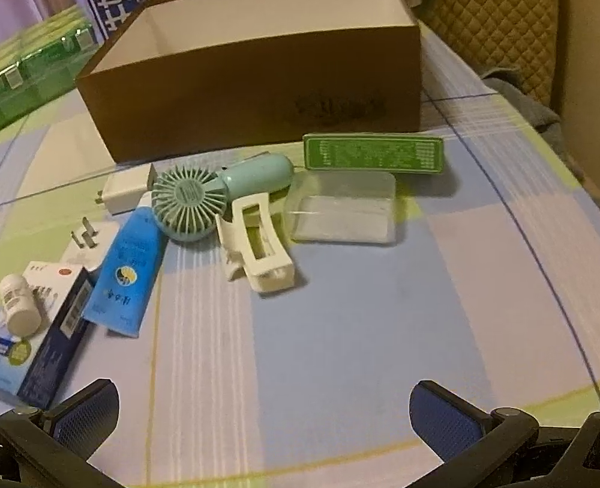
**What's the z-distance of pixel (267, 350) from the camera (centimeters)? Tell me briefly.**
Maybe 30.0 cm.

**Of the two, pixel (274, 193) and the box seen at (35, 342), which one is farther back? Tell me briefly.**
Pixel (274, 193) is deeper.

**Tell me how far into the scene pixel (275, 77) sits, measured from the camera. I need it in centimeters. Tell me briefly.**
Maybe 40.0 cm.

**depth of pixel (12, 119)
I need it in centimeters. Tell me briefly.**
62.7 cm.

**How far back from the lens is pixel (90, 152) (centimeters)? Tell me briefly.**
51.5 cm, roughly.

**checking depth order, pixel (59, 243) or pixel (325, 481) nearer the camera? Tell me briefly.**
It looks like pixel (325, 481) is nearer.

